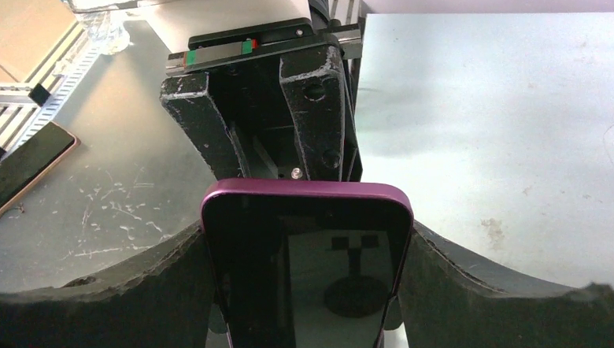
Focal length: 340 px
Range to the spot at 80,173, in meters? 0.470
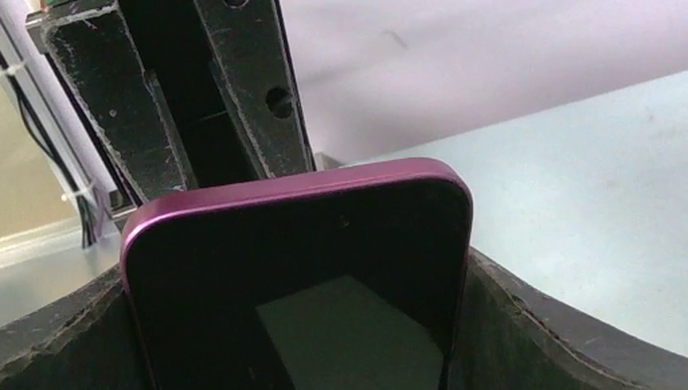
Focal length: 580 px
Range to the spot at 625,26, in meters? 0.691
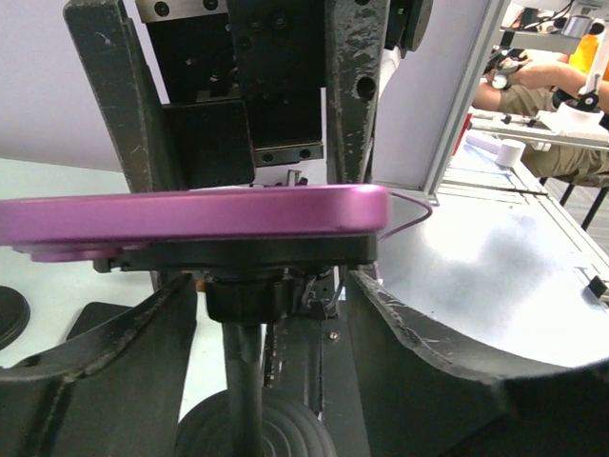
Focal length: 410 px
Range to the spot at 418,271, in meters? 0.674
